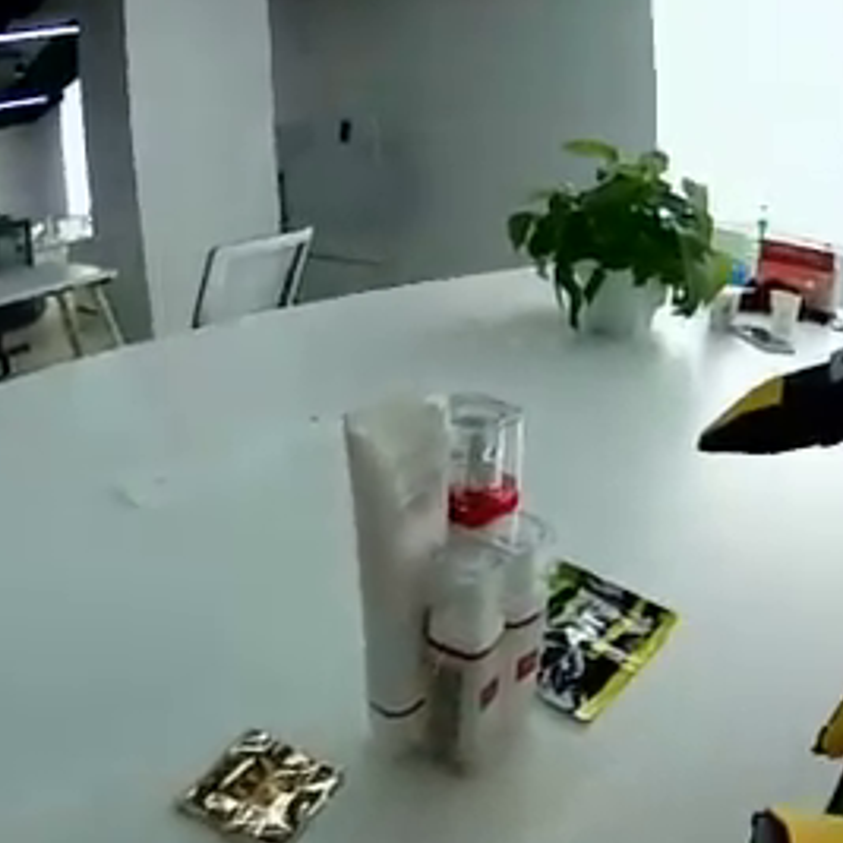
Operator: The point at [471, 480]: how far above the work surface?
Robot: 13.5 centimeters.
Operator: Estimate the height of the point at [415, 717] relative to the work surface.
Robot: 3.1 centimeters.
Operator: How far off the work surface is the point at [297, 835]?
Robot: 0.0 centimeters.
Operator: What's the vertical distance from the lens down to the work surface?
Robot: 27.1 centimeters.
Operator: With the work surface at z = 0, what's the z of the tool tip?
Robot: 16.5 centimeters.
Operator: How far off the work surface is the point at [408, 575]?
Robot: 11.4 centimeters.
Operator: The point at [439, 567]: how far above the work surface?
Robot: 11.7 centimeters.
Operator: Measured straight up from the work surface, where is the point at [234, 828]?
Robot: 0.0 centimeters.
